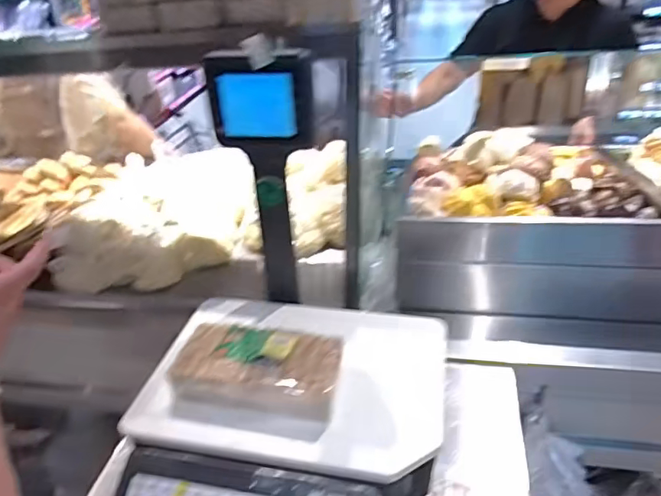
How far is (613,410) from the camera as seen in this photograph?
1.609 metres

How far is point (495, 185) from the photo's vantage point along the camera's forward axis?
1004mm

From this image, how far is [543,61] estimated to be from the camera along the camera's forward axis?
151.6 cm

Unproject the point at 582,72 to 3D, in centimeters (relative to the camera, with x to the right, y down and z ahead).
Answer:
(70.2, -48.4, 150.0)

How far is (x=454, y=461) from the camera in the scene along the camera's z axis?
2.380 ft

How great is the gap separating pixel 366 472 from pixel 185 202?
3.501 ft

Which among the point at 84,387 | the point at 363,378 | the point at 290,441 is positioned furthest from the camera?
the point at 84,387

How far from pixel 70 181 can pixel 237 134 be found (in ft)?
3.724

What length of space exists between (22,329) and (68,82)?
106.5 cm

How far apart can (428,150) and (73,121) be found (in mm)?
1547

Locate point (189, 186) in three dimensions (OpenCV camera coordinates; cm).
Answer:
(-41.5, -17.9, 150.6)

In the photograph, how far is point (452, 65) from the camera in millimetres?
1729

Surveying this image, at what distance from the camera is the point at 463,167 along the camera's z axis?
1111mm

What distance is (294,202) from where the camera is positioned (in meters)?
1.418

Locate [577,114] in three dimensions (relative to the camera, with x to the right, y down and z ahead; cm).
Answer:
(72.7, -39.1, 157.8)

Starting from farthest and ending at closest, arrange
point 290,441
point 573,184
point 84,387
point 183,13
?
point 84,387, point 573,184, point 183,13, point 290,441

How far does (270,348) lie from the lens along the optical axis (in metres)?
0.665

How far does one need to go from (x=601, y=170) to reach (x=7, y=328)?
127.7 centimetres

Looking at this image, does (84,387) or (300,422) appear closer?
(300,422)

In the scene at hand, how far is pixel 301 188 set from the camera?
142.0cm

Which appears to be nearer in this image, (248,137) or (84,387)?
(248,137)

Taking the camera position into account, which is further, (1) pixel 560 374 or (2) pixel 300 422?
(1) pixel 560 374

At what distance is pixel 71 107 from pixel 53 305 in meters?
0.997
